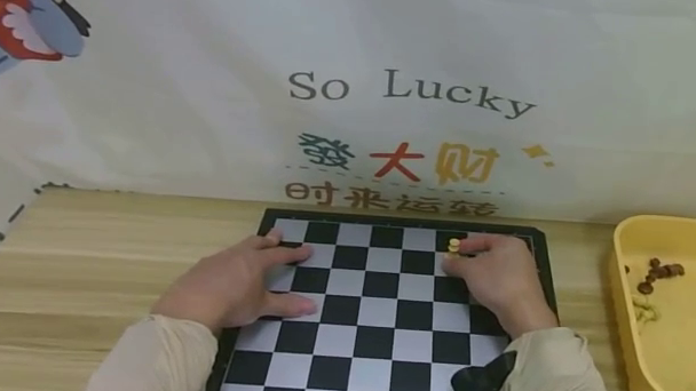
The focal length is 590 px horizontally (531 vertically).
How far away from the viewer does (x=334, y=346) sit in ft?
1.788

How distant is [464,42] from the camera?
0.453 m

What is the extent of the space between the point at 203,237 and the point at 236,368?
198mm

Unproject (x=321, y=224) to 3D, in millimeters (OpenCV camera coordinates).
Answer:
(-28, 35, 664)

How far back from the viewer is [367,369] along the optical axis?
52.8 cm

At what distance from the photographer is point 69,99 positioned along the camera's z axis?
2.012 ft

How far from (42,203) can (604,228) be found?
2.149ft

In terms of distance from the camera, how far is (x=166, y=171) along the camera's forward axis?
2.277ft

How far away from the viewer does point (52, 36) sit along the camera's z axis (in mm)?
547

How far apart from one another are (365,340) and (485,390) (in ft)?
0.414

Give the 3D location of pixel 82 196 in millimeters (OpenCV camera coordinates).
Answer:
(-310, 1, 737)

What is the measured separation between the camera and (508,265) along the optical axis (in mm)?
515

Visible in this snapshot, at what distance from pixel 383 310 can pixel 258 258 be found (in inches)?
5.22

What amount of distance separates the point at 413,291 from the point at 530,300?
139mm

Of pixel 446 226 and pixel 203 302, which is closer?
pixel 203 302

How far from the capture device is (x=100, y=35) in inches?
20.59

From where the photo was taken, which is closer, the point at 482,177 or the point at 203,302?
the point at 203,302

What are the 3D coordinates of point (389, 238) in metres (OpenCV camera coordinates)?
(0.046, 0.053, 0.644)

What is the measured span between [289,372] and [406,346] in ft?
0.350

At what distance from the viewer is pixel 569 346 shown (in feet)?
1.442
